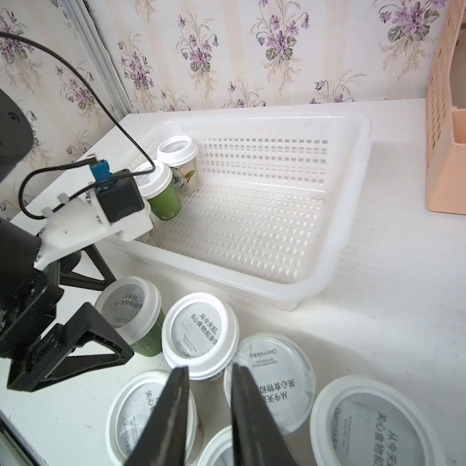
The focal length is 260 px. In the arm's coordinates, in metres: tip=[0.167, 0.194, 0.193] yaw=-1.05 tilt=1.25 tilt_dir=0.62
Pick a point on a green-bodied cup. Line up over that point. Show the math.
Green-bodied cup: at (128, 301)
Going straight down, the gripper lands at: (269, 451)
Error right in the image ≈ -0.127 m
Error up in the image ≈ 0.119 m
Image right, in the arm's axes = (cos(yaw), sin(yaw)) = (cos(-1.05), sin(-1.05)) = (0.498, -0.867)
Image up, in the arm's axes = (-sin(yaw), cos(yaw)) = (0.867, 0.498)
Move = error right × image right + error up × image up = -0.127 × (0.498, -0.867) + 0.119 × (0.867, 0.498) = (0.040, 0.169) m
New position = tip + move = (0.167, 0.194) + (0.040, 0.169) = (0.207, 0.363) m
Distance to move = √(0.040² + 0.169²) = 0.174 m
Lined up to begin with (within 0.02 m)? 0.174 ≥ 0.02, so no
